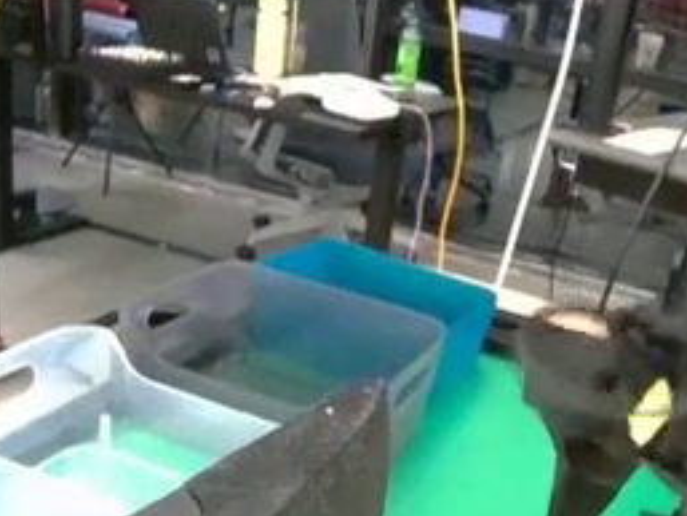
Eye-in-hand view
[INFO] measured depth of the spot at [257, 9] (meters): 2.623
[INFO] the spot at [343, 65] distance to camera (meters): 3.049
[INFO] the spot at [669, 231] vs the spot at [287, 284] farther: spot at [669, 231]
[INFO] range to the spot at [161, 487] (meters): 0.560
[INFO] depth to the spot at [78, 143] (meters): 4.133
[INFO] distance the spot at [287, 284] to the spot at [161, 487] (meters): 0.193
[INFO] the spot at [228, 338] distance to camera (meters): 0.709
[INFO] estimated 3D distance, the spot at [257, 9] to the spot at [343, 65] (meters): 0.496
